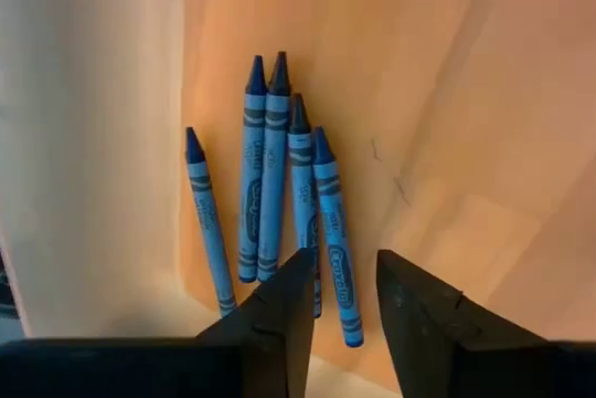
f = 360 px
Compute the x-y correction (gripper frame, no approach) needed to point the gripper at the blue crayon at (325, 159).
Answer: Left: 7 mm, up: 28 mm.
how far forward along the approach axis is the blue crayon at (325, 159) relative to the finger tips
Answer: 21 mm.
